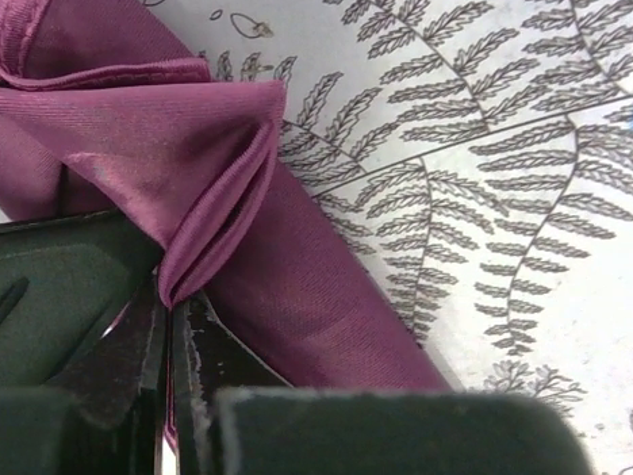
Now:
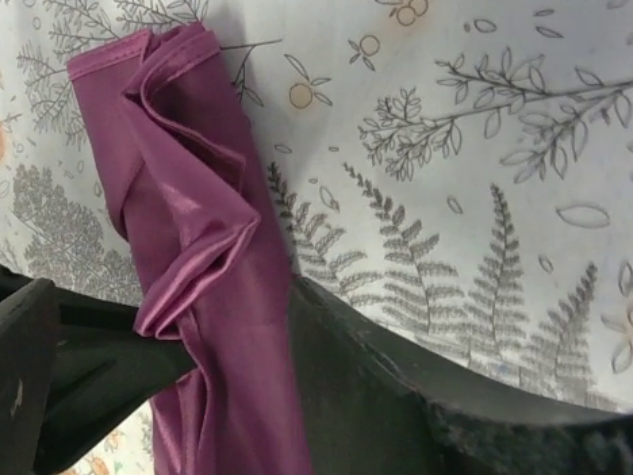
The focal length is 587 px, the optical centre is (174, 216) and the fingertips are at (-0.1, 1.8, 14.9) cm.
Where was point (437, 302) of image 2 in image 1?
[480, 71]
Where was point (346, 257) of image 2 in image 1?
[318, 91]
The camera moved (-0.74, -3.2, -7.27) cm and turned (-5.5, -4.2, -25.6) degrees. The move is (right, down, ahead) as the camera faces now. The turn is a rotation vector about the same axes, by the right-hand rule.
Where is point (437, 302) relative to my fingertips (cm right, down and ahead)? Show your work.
Same point in image 1: (480, 71)
Lens distortion: small
With the camera's turn undone = (480, 71) rotated by (5.5, 4.2, 25.6) degrees = (590, 171)
Shift in x = 590 − 437 = 153 px
Pixels from centre = 590 − 174 = 416 px
Depth = (focal length × move right − pixels from centre × move ahead) ÷ shift = (587 × (-0.74) − 416 × (-7.27)) ÷ 153 = (-434.38 − (-3024.32)) ÷ 153 = 2589.94 ÷ 153 = 16.9 cm
Right of the camera = (x − centre x) × depth ÷ focal length = (437 − 174) × 16.9 ÷ 587 = 7.6 cm
Down from the camera = (y − centre y) × depth ÷ focal length = (302 − 216) × 16.9 ÷ 587 = 2.5 cm
From the fingertips = (right, down, depth) − fingertips = (7.6, 2.5, 16.9) − (-0.1, 1.8, 14.9) = (7.7, 0.7, 2.0) cm
Between the fingers? no
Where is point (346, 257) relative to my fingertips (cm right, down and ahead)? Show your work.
Same point in image 1: (318, 91)
Lens distortion: small
With the camera's turn undone = (318, 91) rotated by (5.5, 4.2, 25.6) degrees = (421, 117)
Shift in y = 117 − 257 = -140 px
Pixels from centre = 117 − 216 = -99 px
Depth = (focal length × move down − pixels from centre × move ahead) ÷ shift = (587 × (-3.2) − (-99) × (-7.27)) ÷ (-140) = (-1878.4 − 719.73) ÷ (-140) = -2598.13 ÷ (-140) = 18.6 cm
Right of the camera = (x − centre x) × depth ÷ focal length = (346 − 174) × 18.6 ÷ 587 = 5.5 cm
Down from the camera = (y − centre y) × depth ÷ focal length = (257 − 216) × 18.6 ÷ 587 = 1.3 cm
From the fingertips = (right, down, depth) − fingertips = (5.5, 1.3, 18.6) − (-0.1, 1.8, 14.9) = (5.6, -0.5, 3.7) cm
Between the fingers? no
